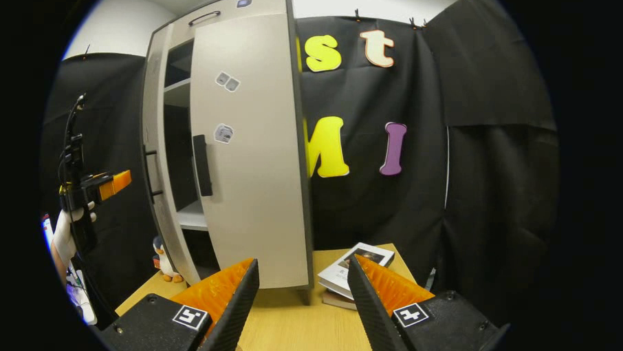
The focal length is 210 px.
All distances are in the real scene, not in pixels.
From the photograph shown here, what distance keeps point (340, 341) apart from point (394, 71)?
1358mm

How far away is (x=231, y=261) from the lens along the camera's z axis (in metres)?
0.471

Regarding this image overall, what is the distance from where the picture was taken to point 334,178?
102.3 centimetres

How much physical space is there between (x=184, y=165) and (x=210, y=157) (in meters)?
0.441

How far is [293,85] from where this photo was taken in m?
0.420

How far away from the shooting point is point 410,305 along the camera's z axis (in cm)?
6.9

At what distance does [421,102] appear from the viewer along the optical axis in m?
0.972

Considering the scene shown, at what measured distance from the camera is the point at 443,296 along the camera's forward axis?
69mm

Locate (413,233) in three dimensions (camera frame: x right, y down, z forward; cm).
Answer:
(61.2, 37.5, 107.4)

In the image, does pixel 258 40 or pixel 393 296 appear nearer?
pixel 393 296

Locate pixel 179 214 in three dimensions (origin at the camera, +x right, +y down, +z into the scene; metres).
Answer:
(-0.493, 0.157, 0.647)

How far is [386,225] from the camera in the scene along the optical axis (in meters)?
1.070

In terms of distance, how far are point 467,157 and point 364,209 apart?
0.674 metres

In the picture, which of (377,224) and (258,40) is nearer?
(258,40)

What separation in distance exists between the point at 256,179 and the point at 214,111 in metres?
0.201

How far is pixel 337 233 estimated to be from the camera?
1064 mm

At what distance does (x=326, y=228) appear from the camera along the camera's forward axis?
105.7cm

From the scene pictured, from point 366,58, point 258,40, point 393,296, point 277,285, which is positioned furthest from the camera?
point 366,58

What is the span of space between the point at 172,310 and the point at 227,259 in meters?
0.476

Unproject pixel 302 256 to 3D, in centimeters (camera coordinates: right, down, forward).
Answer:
(-2.1, 23.2, 49.3)

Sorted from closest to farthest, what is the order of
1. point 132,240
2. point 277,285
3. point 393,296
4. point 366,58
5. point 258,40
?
point 393,296 < point 258,40 < point 277,285 < point 132,240 < point 366,58

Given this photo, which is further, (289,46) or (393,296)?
(289,46)

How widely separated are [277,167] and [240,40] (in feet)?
1.237
